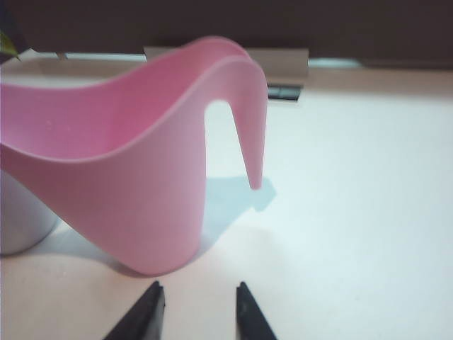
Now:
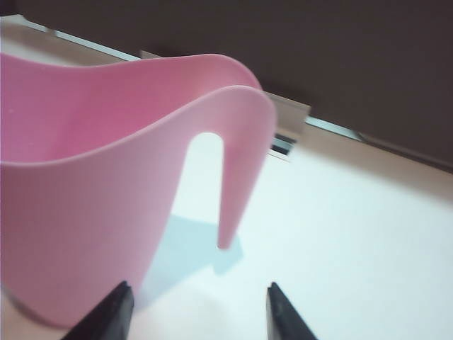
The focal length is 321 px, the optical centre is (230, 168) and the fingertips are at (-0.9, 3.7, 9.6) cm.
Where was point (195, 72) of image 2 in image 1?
[194, 59]
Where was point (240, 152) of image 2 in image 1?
[244, 109]
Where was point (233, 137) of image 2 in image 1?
[237, 100]
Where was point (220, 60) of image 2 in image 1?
[211, 44]
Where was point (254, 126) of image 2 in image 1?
[249, 86]
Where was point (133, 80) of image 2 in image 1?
[150, 80]
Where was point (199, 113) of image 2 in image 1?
[205, 89]
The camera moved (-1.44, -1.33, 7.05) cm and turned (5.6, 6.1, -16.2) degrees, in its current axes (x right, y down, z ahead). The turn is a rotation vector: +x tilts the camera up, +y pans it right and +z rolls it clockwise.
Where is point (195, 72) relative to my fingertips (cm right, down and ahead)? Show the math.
Match in image 1: (194, 59)
Lens distortion: small
With the camera's turn undone = (194, 59) rotated by (-5.6, -6.1, 16.2) degrees = (188, 81)
Shift in y = 81 - 72 = 9 px, too small to triangulate
Depth by eye ~ 22.5 cm
Right of the camera = (x - centre x) * depth / focal length = (195 - 230) * 22.5 / 321 = -2.5 cm
Down from the camera = (y - centre y) * depth / focal length = (72 - 168) * 22.5 / 321 = -6.7 cm
Offset = (right, down, depth) - fingertips = (-2.5, -6.7, 22.5) - (-0.9, 3.7, 9.6) = (-1.6, -10.4, 12.9) cm
Is that point where the fingertips would close? no
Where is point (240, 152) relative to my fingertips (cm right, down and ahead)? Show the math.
Match in image 1: (244, 109)
Lens distortion: small
With the camera's turn undone = (244, 109) rotated by (-5.6, -6.1, 16.2) degrees = (222, 142)
Shift in x = 222 - 240 = -18 px
Pixels from centre = 222 - 230 = -8 px
Depth = (focal length * move right - pixels from centre * move ahead) / shift = (321 * (-1.44) - (-8) * 7.05) / (-18) = (-462.24 - (-56.4)) / (-18) = -405.84 / (-18) = 22.5 cm
Right of the camera = (x - centre x) * depth / focal length = (240 - 230) * 22.5 / 321 = 0.7 cm
Down from the camera = (y - centre y) * depth / focal length = (152 - 168) * 22.5 / 321 = -1.1 cm
Offset = (right, down, depth) - fingertips = (0.7, -1.1, 22.5) - (-0.9, 3.7, 9.6) = (1.6, -4.8, 12.9) cm
Is that point where the fingertips would close? no
